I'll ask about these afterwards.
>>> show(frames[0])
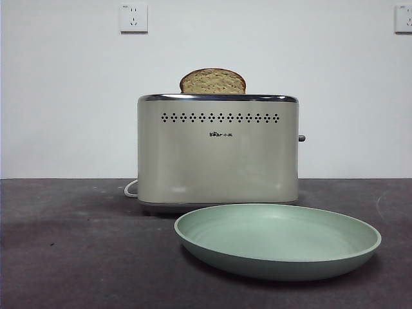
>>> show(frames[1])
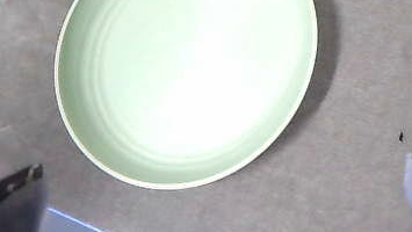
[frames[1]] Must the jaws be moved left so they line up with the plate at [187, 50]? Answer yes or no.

Yes

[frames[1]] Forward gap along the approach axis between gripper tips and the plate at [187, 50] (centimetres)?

25.1 cm

